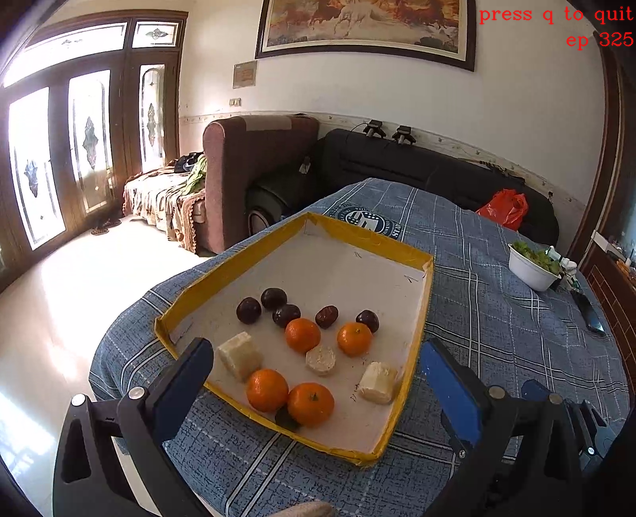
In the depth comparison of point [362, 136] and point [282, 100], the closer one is point [362, 136].
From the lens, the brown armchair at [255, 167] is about 135.6 centimetres away.
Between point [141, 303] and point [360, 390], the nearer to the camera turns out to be point [360, 390].
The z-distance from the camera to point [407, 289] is 33.8 centimetres.
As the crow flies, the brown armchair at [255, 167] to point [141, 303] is 129.8 centimetres.
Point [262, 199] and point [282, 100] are 116.7 centimetres apart.
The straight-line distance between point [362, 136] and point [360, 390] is 170.0 centimetres.
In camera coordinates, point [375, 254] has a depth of 39.4 centimetres.
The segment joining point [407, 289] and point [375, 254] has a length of 8.6 centimetres.
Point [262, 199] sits 136.7 centimetres from the camera.
